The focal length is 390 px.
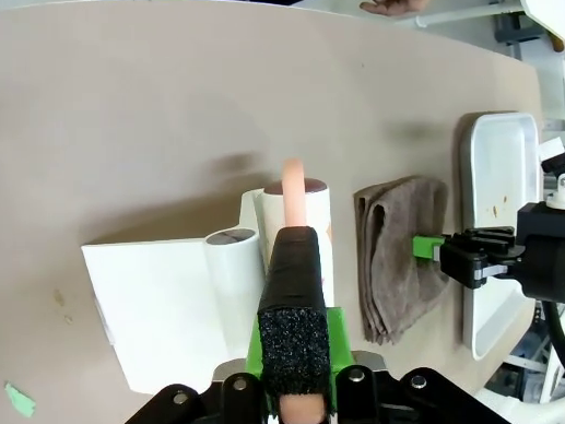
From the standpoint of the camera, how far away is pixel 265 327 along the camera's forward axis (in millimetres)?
106

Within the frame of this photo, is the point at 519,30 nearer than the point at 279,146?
No

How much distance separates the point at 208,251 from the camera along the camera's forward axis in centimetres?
17.3

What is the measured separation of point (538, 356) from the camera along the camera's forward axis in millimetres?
1962

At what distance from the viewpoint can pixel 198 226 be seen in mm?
259

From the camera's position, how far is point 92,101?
0.207 meters

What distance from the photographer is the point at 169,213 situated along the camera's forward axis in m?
0.245

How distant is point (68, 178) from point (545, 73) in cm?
399.0

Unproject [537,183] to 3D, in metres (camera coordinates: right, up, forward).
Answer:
(0.493, 0.063, 0.657)

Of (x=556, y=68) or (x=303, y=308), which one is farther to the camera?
(x=556, y=68)

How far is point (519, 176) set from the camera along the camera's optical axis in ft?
2.098

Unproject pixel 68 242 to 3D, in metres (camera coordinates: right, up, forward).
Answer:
(-0.124, -0.016, 0.206)

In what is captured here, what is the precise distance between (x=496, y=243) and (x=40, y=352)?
0.366m

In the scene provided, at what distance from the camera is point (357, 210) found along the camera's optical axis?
0.357m

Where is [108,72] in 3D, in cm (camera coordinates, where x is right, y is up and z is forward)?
(-10.4, 8.4, 21.1)

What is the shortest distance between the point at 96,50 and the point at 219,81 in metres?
0.086

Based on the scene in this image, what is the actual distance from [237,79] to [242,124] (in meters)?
0.032

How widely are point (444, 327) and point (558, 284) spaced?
0.258 m

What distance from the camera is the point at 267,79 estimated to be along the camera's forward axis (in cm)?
28.3

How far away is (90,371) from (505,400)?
0.915 m

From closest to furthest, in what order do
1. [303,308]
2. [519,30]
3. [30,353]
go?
[303,308], [30,353], [519,30]

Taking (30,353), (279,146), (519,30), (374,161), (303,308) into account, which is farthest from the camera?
(519,30)

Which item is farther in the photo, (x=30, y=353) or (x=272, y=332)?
(x=30, y=353)
